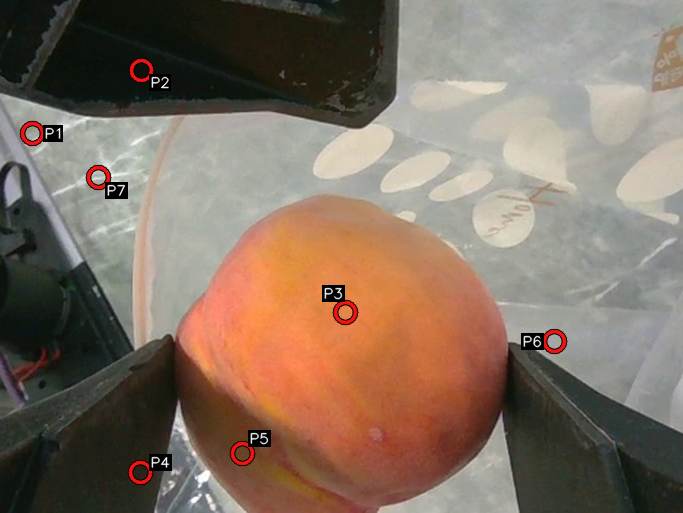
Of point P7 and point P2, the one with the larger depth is point P7.
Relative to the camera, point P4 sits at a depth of one hundred four millimetres.
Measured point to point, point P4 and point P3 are forty-five millimetres apart.
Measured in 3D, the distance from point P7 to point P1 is eighty-nine millimetres.
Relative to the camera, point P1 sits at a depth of five hundred forty-nine millimetres.
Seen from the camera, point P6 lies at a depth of three hundred sixty-one millimetres.
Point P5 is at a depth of one hundred twenty-five millimetres.
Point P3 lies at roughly one hundred nineteen millimetres from the camera.
